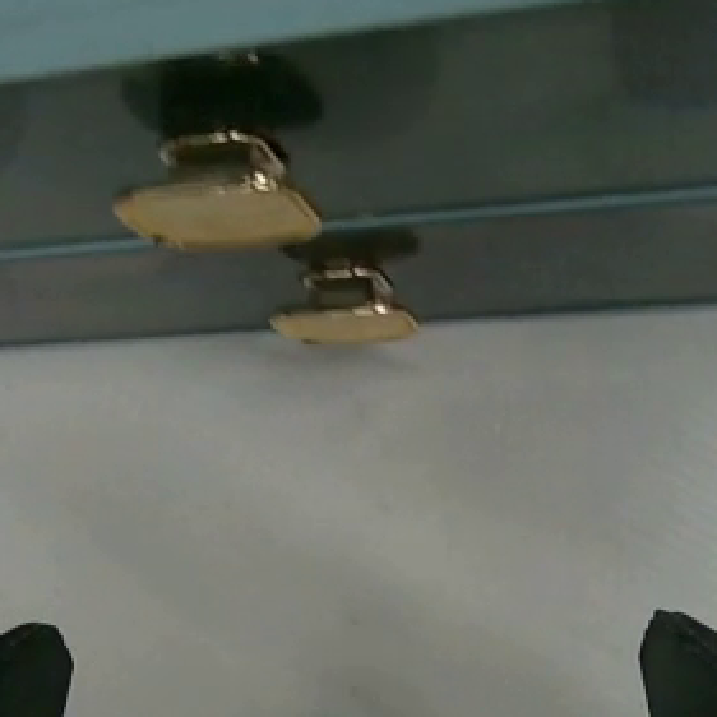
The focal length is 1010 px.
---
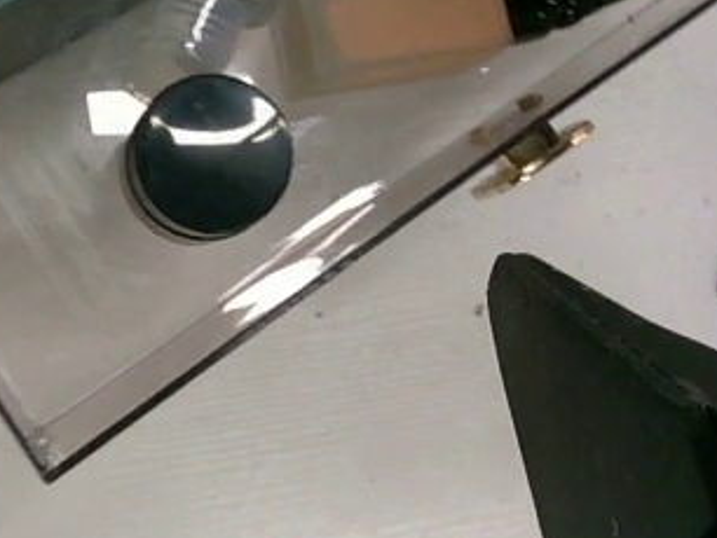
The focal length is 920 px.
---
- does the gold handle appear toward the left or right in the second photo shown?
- right
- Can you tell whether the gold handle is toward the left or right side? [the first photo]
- left
